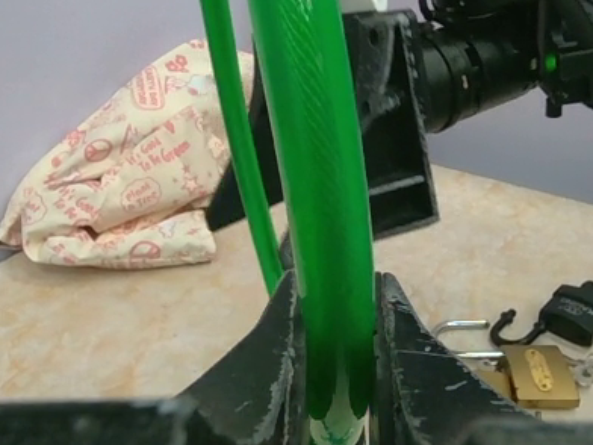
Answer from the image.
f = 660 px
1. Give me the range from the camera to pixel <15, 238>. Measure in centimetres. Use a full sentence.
From where the picture was taken, pixel <15, 238> is about 72.6cm away.
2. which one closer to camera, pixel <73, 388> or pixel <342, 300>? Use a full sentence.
In the depth comparison of pixel <73, 388> and pixel <342, 300>, the closer one is pixel <342, 300>.
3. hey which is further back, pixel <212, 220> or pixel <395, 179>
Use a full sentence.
Seen from the camera, of pixel <212, 220> and pixel <395, 179> the further one is pixel <212, 220>.
